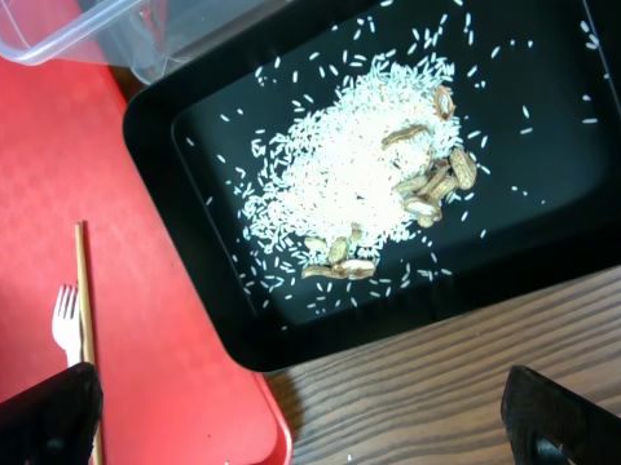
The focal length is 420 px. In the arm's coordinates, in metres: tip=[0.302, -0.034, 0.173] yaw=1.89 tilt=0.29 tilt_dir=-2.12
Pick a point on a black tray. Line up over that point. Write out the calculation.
Black tray: pixel (617, 175)
Going straight down, the gripper lands at: (356, 229)
Gap right in the picture ≈ 0.144 m
Gap up in the picture ≈ 0.038 m
Picture right, in the arm's axes = (cos(yaw), sin(yaw)) = (cos(1.89), sin(1.89)) = (-0.314, 0.949)
Picture up, in the arm's axes = (-sin(yaw), cos(yaw)) = (-0.949, -0.314)
Move = gap right × picture right + gap up × picture up = 0.144 × (-0.314, 0.949) + 0.038 × (-0.949, -0.314) = (-0.081, 0.125) m
New position = tip + move = (0.302, -0.034) + (-0.081, 0.125) = (0.221, 0.091) m
Length of the move = √((-0.081)² + 0.125²) = 0.149 m
Lined up before moving (within 0.02 m)? 0.149 ≥ 0.02, so no
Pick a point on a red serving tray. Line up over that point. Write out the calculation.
Red serving tray: pixel (13, 167)
Going straight down, the gripper lands at: (356, 229)
Gap right in the picture ≈ -0.260 m
Gap up in the picture ≈ 0.035 m
Picture right, in the arm's axes = (cos(yaw), sin(yaw)) = (cos(1.89), sin(1.89)) = (-0.314, 0.949)
Picture up, in the arm's axes = (-sin(yaw), cos(yaw)) = (-0.949, -0.314)
Move = gap right × picture right + gap up × picture up = -0.260 × (-0.314, 0.949) + 0.035 × (-0.949, -0.314) = (0.048, -0.258) m
New position = tip + move = (0.302, -0.034) + (0.048, -0.258) = (0.350, -0.292) m
Length of the move = √(0.048² + (-0.258)²) = 0.262 m
Lined up before moving (within 0.02 m)? 0.262 ≥ 0.02, so no
